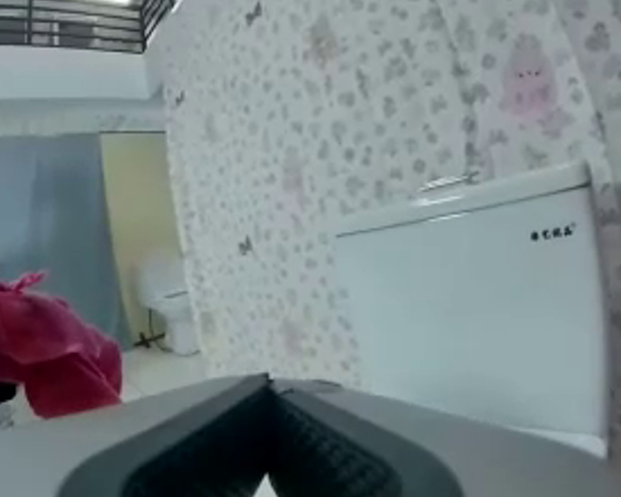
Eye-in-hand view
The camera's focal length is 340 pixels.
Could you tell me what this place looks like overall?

It's an indoor space with a pale wall covered in small grey spots and some pink figures. Bathroom fixtures stand against the walls, and something pink or red sits at the left edge. A dark railing is visible high up in the top left corner.

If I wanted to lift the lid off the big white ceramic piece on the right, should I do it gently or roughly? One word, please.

Gently

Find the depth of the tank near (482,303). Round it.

about 40 cm

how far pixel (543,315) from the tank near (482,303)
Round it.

about 7 cm

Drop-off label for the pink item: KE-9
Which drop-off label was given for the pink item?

KE-9

